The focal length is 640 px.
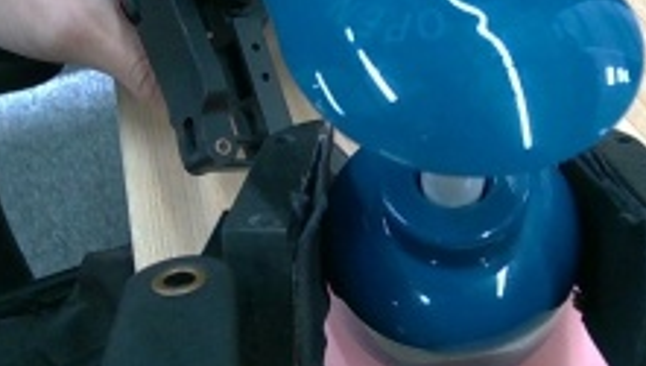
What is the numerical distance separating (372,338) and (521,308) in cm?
2.2

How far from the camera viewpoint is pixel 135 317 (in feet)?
0.21

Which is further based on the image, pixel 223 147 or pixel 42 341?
pixel 42 341

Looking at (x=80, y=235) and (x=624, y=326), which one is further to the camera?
(x=80, y=235)

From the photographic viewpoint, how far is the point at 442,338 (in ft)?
0.27

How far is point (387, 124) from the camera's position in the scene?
6.2 centimetres

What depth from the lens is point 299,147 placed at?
9.5 cm

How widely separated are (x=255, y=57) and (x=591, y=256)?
0.466 feet

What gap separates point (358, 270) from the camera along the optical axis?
88 millimetres

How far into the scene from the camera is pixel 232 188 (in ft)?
0.84

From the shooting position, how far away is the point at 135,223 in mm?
254

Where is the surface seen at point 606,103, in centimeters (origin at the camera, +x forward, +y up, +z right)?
(6.1, 0.8, 2.9)

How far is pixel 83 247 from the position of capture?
1.02m

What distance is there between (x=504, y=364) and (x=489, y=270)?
1.8 centimetres

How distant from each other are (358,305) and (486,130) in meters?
0.04

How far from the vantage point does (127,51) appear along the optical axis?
225 mm

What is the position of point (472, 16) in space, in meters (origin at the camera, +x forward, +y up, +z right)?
(0.060, 0.016, 0.015)

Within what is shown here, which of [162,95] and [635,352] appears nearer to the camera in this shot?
[635,352]

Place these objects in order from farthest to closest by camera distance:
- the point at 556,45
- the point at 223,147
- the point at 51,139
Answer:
the point at 51,139 > the point at 223,147 > the point at 556,45

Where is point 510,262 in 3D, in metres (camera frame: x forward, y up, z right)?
(0.083, -0.010, 0.025)

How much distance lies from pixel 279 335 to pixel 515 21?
4.5 cm

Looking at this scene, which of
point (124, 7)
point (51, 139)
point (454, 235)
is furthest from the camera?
point (51, 139)
